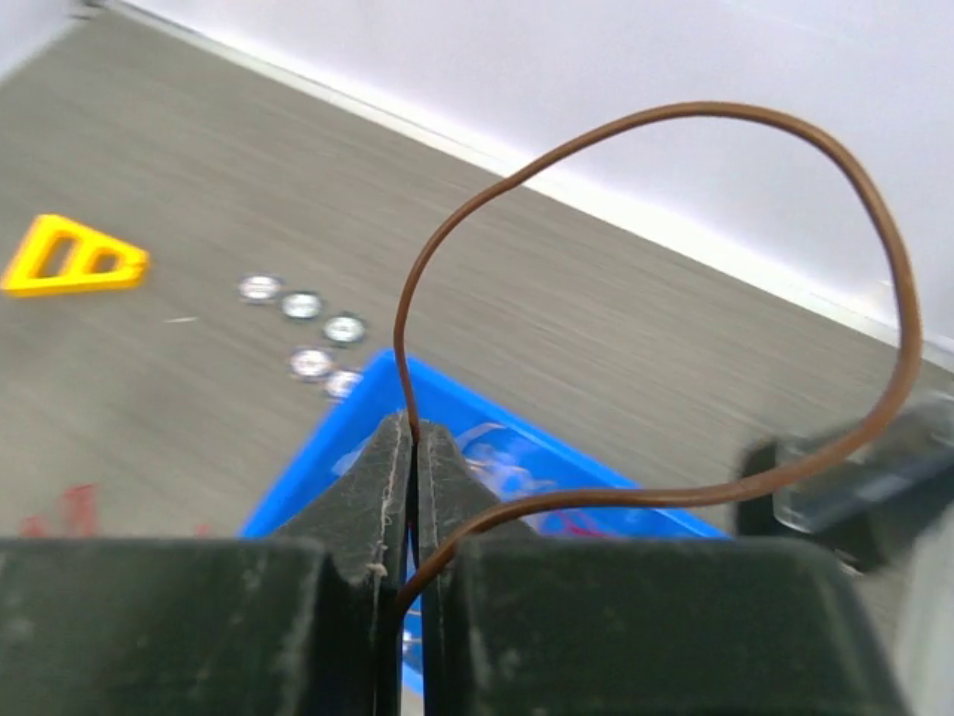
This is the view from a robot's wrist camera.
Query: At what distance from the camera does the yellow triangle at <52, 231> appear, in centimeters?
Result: 66 cm
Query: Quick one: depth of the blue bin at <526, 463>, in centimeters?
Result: 51 cm
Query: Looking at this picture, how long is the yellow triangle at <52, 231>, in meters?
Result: 0.13 m
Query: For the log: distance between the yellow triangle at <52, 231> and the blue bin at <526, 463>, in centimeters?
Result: 54 cm
